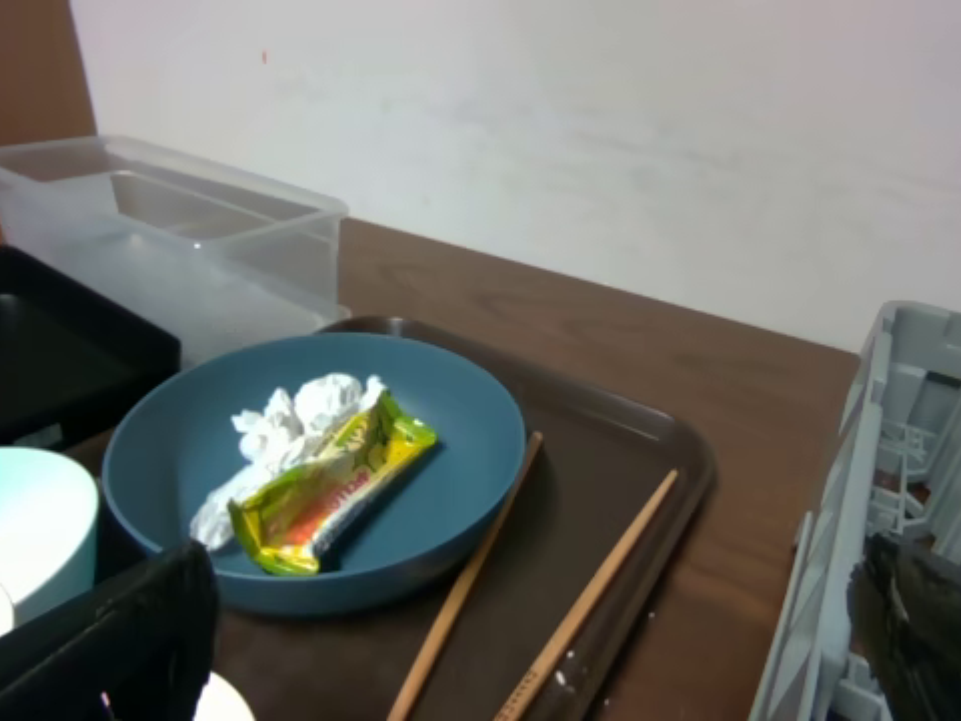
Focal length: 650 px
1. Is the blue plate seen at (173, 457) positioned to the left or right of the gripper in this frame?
left
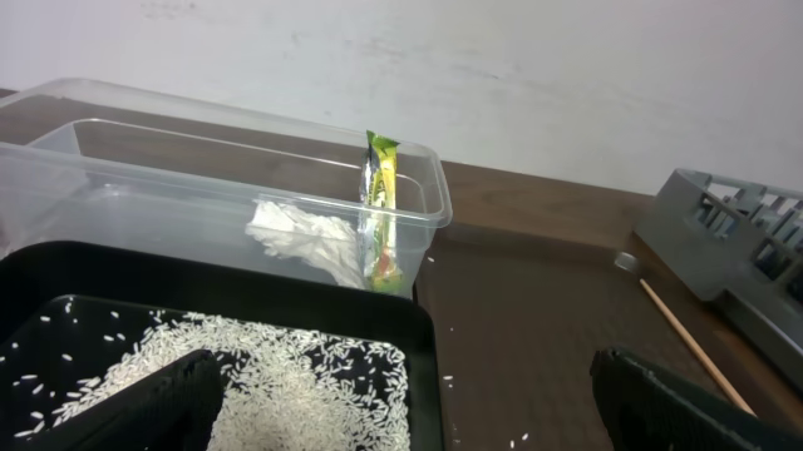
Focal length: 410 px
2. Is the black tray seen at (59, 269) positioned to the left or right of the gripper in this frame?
left
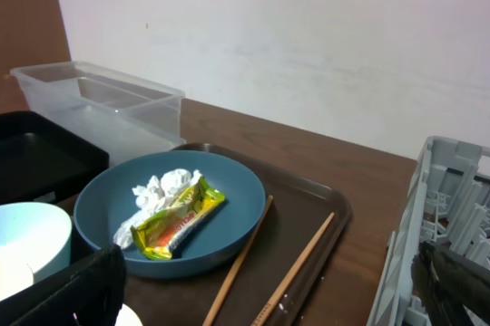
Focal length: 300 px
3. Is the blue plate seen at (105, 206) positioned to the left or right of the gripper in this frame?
left
